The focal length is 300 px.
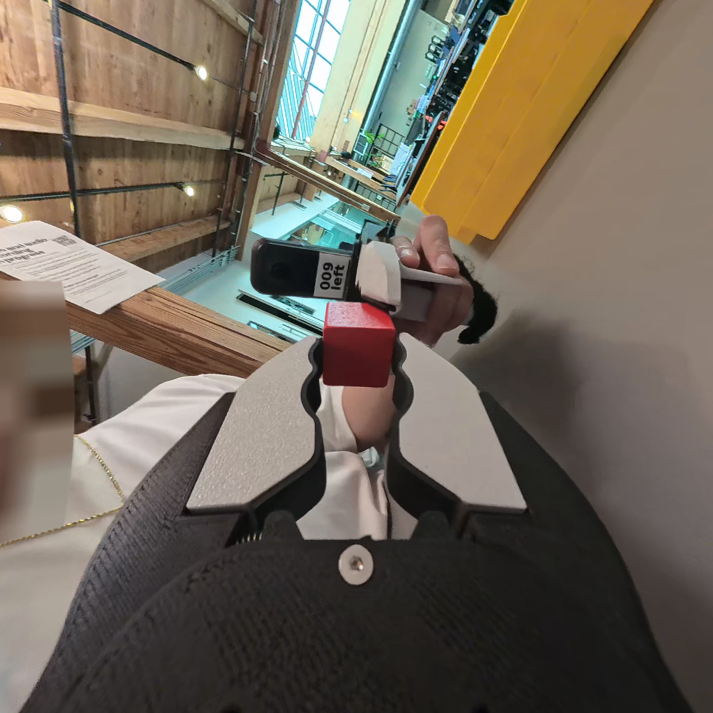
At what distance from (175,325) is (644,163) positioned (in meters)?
1.030

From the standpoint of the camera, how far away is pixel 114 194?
312.5 cm

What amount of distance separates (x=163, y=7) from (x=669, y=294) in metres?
4.493

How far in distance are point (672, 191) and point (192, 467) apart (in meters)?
0.267

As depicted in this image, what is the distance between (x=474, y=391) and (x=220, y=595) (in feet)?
0.260

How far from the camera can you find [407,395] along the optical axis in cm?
9.4

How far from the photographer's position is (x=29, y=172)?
2.306 m

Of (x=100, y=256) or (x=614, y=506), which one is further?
(x=100, y=256)

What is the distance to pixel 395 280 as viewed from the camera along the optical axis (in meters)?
0.138

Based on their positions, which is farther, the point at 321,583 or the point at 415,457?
the point at 415,457

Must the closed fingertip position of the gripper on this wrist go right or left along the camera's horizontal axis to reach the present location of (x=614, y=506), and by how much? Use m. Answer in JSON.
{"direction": "right", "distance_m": 0.114}

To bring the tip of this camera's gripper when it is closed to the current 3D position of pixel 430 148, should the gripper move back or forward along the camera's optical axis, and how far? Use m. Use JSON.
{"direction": "forward", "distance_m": 2.513}

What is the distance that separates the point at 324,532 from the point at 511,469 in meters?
0.288

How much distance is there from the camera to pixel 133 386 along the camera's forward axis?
339.2 centimetres

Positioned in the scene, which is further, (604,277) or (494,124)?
(494,124)

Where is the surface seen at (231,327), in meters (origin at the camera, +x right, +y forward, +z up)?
(-0.422, 1.006, 0.097)

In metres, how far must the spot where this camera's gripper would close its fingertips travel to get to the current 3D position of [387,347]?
0.022

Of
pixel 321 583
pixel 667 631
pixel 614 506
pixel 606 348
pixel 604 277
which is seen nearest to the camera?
pixel 321 583

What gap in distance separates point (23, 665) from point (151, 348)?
89.9cm

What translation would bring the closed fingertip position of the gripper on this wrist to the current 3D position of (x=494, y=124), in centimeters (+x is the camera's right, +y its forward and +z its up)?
(14.0, 16.1, 23.0)

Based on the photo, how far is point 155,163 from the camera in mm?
3450

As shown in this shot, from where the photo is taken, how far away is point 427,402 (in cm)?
8.9

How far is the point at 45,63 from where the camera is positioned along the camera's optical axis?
2.112 m

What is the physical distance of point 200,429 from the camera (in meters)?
0.080

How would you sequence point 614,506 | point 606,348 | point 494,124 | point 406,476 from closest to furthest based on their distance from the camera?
point 406,476, point 614,506, point 606,348, point 494,124

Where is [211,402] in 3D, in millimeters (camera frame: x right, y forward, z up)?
(-183, 378, -58)

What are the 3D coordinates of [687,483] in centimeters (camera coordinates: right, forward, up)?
(12.5, 11.3, -4.8)
